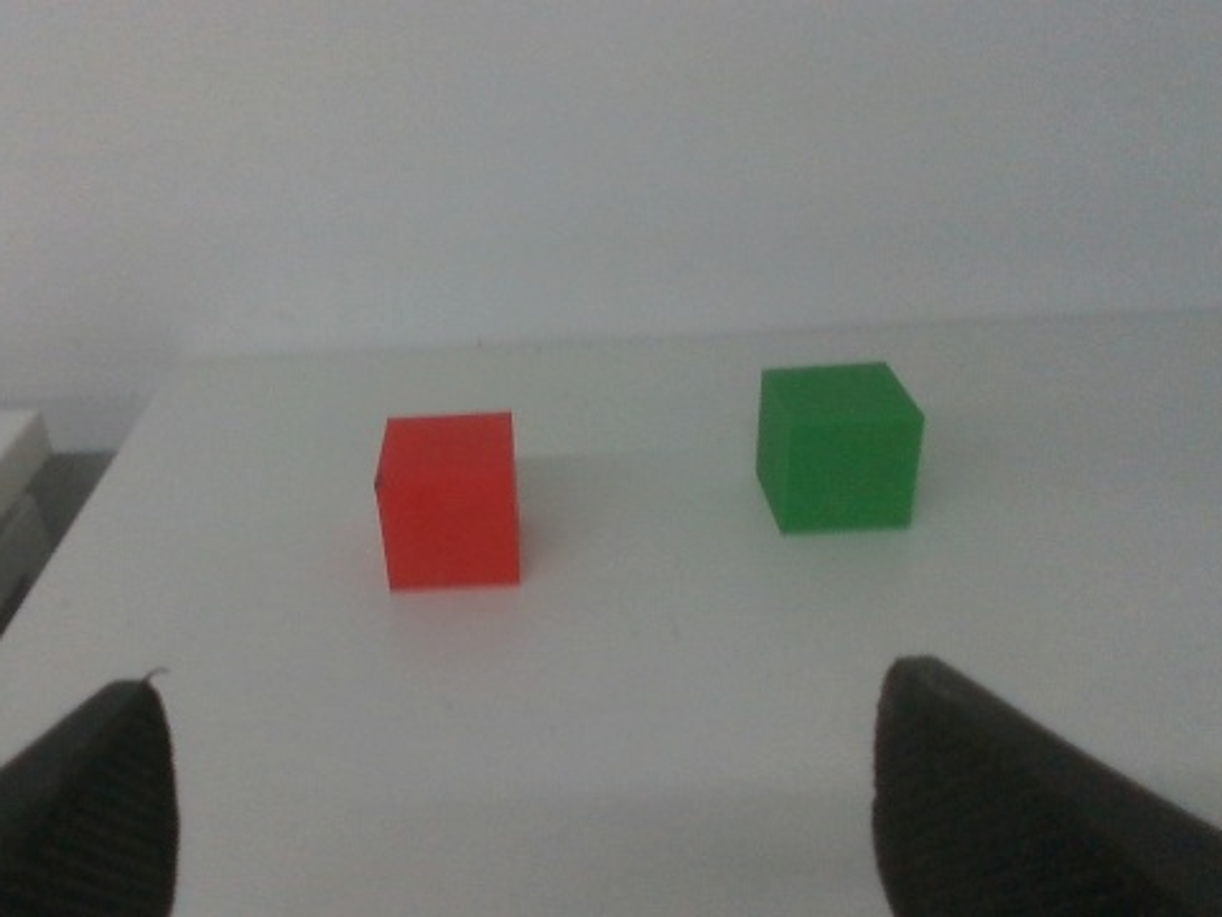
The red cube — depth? 17 inches
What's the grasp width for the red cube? 2 inches
